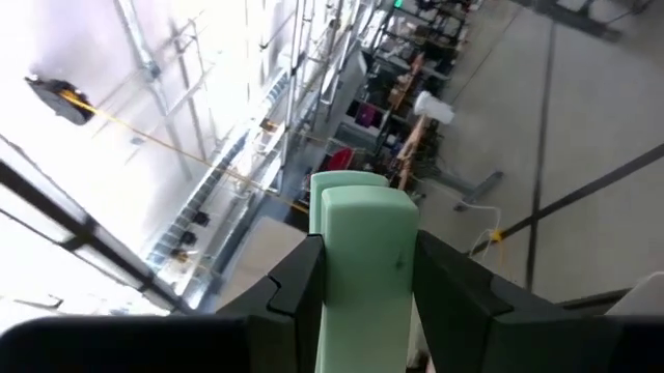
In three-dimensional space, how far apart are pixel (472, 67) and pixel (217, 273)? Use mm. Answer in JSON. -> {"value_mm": 4975}
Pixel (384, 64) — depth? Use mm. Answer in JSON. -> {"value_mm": 5561}
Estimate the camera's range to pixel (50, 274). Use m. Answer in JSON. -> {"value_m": 2.636}
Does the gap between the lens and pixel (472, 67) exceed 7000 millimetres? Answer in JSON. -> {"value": false}
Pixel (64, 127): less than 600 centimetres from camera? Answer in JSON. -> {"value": true}
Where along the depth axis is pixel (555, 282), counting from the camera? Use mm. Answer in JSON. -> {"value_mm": 1693}
